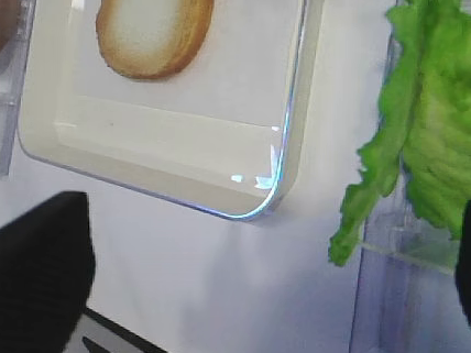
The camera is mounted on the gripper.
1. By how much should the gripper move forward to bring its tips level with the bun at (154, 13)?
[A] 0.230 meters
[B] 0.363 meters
A
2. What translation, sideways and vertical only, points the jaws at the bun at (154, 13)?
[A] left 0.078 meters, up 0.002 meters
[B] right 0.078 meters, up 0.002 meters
A
